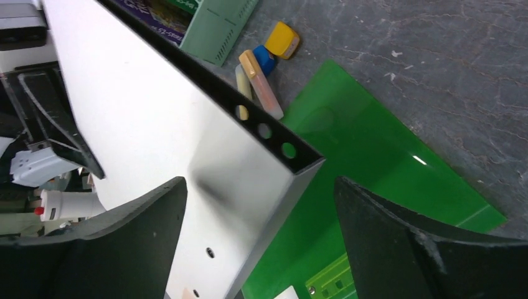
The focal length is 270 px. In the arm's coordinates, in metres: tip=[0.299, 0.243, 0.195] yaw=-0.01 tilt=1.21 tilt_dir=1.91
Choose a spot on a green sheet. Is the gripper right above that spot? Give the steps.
Green sheet: at (375, 152)
Where the gripper would land: (259, 180)
Gap right in the picture ≈ -0.001 m
Gap up in the picture ≈ 0.040 m
Picture right, in the arm's axes = (cos(yaw), sin(yaw)) = (cos(-0.01), sin(-0.01)) = (1.000, -0.010)
Picture up, in the arm's axes = (-sin(yaw), cos(yaw)) = (0.010, 1.000)
Move = gap right * picture right + gap up * picture up = -0.001 * (1.000, -0.010) + 0.040 * (0.010, 1.000) = (-0.001, 0.040) m
New position = tip + move = (0.299, 0.243) + (-0.001, 0.040) = (0.298, 0.283) m
Length of the move = sqrt((-0.001)^2 + 0.040^2) = 0.040 m
Lined up (within 0.02 m)? 0.040 >= 0.02, so no
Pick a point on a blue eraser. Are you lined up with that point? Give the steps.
Blue eraser: at (264, 57)
Where the gripper would land: (259, 180)
Gap right in the picture ≈ -0.147 m
Gap up in the picture ≈ 0.202 m
Picture right, in the arm's axes = (cos(yaw), sin(yaw)) = (cos(-0.01), sin(-0.01)) = (1.000, -0.010)
Picture up, in the arm's axes = (-sin(yaw), cos(yaw)) = (0.010, 1.000)
Move = gap right * picture right + gap up * picture up = -0.147 * (1.000, -0.010) + 0.202 * (0.010, 1.000) = (-0.145, 0.203) m
New position = tip + move = (0.299, 0.243) + (-0.145, 0.203) = (0.154, 0.446) m
Length of the move = sqrt((-0.145)^2 + 0.203^2) = 0.249 m
Lined up (within 0.02 m)? 0.249 >= 0.02, so no
